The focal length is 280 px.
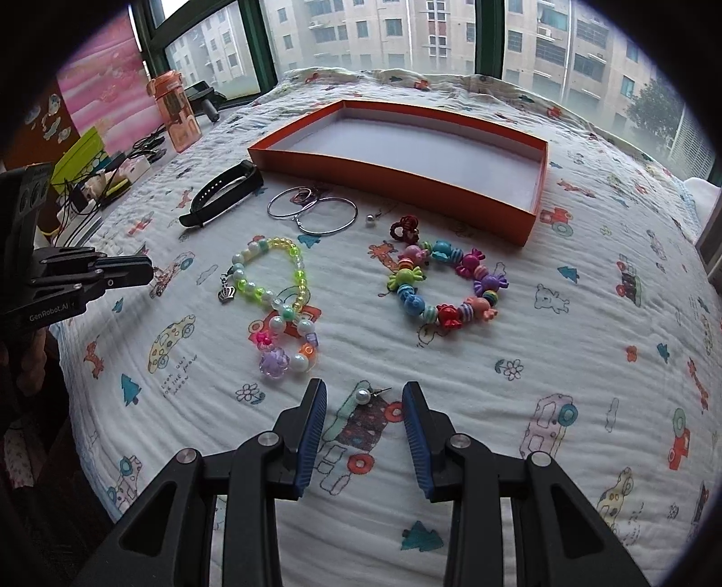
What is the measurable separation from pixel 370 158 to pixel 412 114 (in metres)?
0.128

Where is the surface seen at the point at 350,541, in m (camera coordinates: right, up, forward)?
(-0.005, -0.100, 0.091)

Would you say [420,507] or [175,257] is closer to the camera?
[420,507]

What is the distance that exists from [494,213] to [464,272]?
0.173 feet

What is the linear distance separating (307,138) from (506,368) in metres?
0.358

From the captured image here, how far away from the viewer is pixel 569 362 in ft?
0.410

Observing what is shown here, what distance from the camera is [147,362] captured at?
5.91 inches

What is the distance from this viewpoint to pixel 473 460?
6.4 centimetres

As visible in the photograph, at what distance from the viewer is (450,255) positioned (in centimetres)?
17.0

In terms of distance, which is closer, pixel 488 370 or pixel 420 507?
pixel 420 507

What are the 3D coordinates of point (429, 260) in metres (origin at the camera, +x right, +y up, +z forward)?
(0.043, 0.034, 0.175)

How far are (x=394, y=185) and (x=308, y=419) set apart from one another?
0.604 ft

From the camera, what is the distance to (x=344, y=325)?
0.155 meters

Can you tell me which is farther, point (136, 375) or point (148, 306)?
point (148, 306)

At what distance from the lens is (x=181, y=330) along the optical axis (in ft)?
0.534

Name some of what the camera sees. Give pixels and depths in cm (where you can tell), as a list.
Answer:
- shallow orange tray (534,212)
- pearl earring (363,396): 13.1 cm
- tiny pearl stud (369,220): 19.8 cm
- white quilt (518,316): 14.6 cm
- candy-bead bracelet (444,285)

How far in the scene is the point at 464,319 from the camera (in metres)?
0.143

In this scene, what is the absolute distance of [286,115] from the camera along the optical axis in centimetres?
40.8
